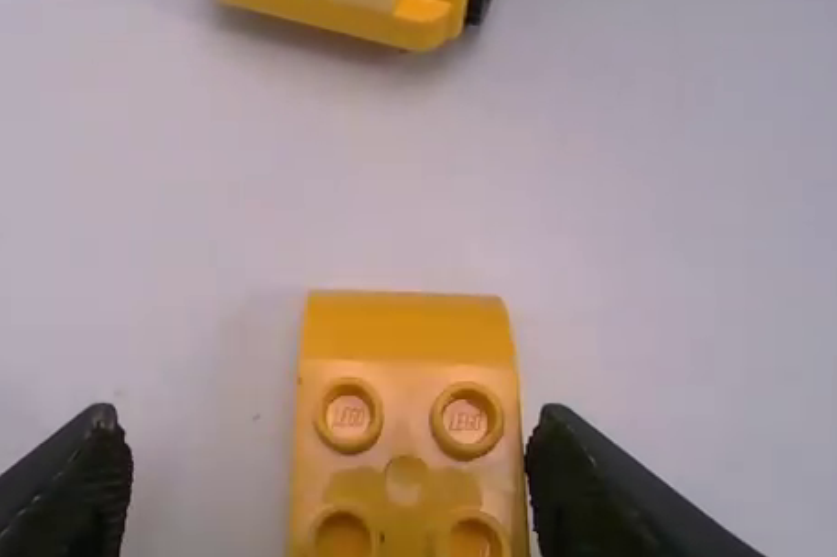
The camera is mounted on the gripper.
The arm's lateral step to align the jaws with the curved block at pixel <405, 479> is 1 centimetre to the right.
